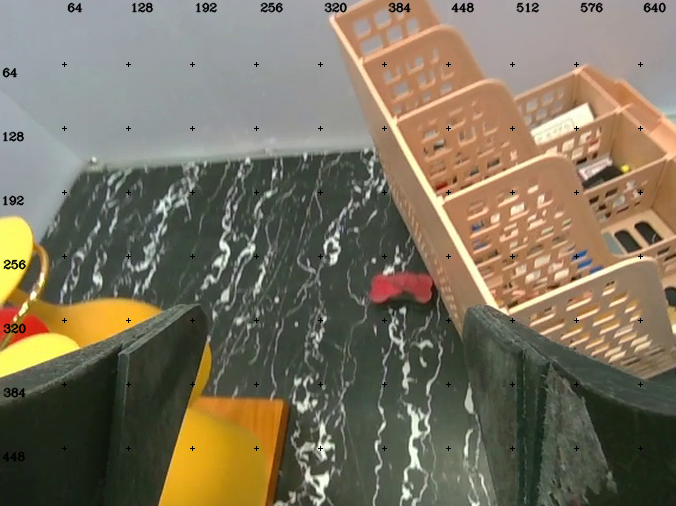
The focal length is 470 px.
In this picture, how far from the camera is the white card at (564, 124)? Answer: About 541 millimetres from the camera.
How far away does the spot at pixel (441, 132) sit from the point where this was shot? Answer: Roughly 345 millimetres.
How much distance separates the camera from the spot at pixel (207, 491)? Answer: Around 262 millimetres.
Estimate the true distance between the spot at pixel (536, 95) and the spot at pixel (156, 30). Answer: Around 507 millimetres.
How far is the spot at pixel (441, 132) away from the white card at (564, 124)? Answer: It's about 281 millimetres.
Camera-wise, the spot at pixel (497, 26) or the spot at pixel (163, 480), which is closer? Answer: That would be the spot at pixel (163, 480).
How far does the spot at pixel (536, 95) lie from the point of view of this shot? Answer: Somewhere near 545 millimetres.
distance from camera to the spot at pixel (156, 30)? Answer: Close to 646 millimetres.
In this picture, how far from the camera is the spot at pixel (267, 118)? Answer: Around 736 millimetres.
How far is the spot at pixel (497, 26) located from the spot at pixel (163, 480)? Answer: About 577 millimetres.
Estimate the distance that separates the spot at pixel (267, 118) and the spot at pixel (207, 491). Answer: That's roughly 587 millimetres.
